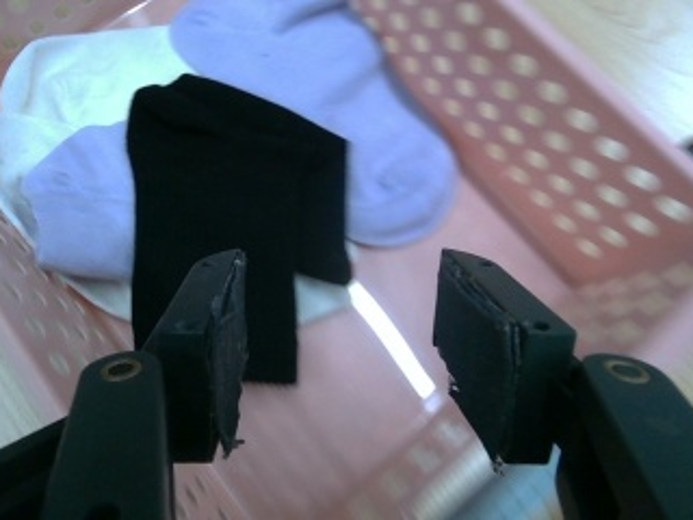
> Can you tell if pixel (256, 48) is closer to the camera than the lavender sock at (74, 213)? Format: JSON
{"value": false}
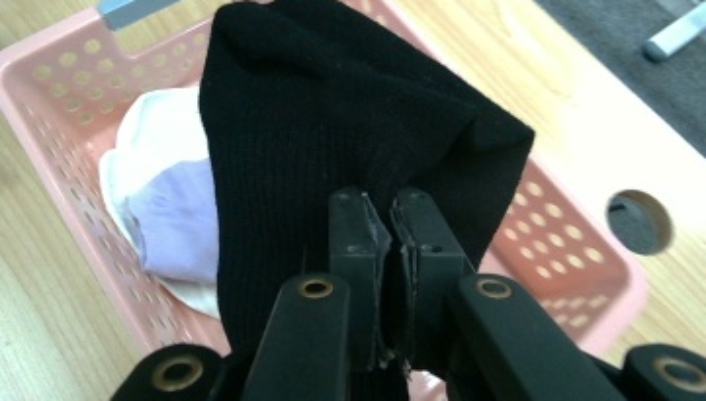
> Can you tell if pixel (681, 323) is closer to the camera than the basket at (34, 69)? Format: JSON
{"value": false}
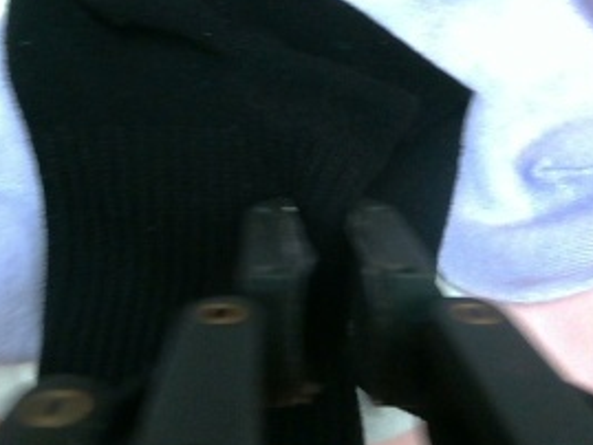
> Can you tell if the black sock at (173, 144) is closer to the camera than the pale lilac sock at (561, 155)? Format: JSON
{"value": true}
